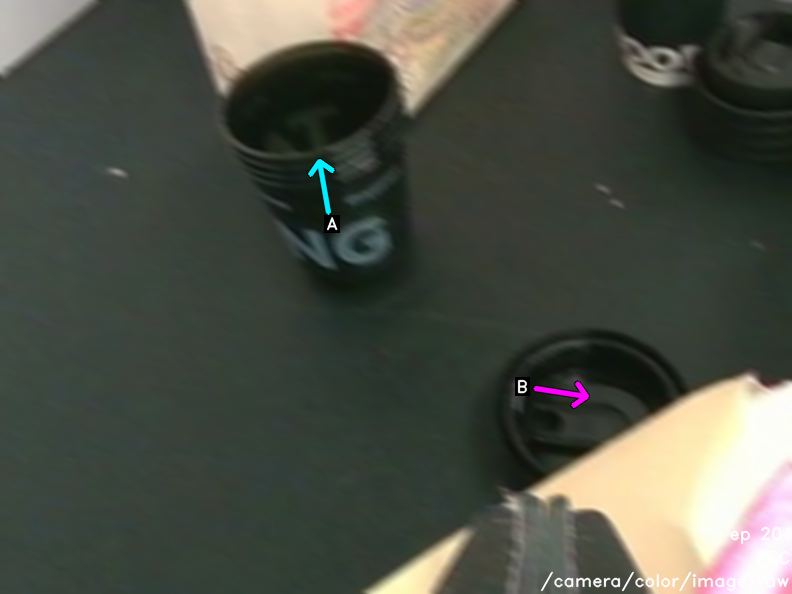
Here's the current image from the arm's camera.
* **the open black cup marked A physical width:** 0.077 meters
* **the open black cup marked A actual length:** 0.130 meters
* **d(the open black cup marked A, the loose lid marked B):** 0.167 meters
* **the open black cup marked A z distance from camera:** 0.458 meters
